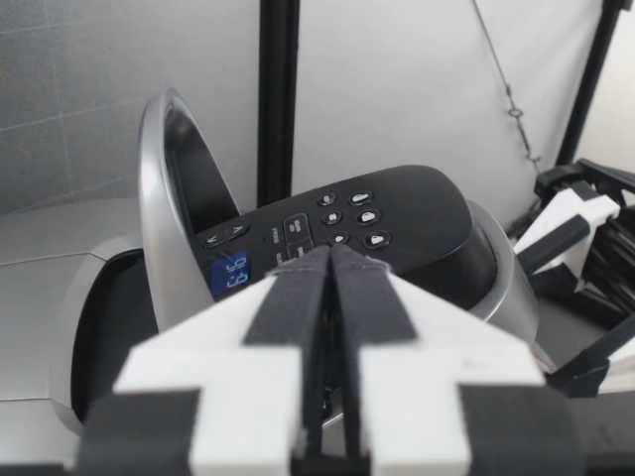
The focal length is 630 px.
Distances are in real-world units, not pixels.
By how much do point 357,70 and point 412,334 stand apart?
0.445m

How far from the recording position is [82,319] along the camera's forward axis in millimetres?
252

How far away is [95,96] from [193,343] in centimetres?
33.3

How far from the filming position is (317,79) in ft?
1.535

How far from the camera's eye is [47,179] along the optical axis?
1.218 feet

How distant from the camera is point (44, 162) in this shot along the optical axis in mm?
364

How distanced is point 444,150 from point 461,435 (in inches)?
23.55

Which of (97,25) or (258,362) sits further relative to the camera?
(97,25)

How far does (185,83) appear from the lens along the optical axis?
0.397 metres

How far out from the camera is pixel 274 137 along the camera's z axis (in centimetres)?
44.0

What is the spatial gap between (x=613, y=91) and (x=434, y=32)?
37.9 cm

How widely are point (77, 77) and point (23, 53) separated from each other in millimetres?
32

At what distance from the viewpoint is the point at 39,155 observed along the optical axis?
1.181ft

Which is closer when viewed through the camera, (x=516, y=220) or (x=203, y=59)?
(x=203, y=59)

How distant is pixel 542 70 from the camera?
703 mm

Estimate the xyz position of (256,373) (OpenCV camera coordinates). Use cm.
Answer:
(-0.8, 1.4, 6.4)

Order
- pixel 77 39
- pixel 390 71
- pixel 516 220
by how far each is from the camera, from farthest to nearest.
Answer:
pixel 516 220 → pixel 390 71 → pixel 77 39

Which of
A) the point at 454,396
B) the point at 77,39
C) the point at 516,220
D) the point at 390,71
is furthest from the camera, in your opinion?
the point at 516,220

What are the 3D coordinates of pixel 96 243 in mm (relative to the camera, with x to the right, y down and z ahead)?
(-115, 4, 303)

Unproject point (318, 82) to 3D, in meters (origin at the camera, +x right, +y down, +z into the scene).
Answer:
(-0.014, -0.113, 0.470)

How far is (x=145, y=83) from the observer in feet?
1.254

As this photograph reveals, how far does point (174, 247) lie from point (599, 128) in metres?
0.771

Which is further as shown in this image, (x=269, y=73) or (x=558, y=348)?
(x=558, y=348)
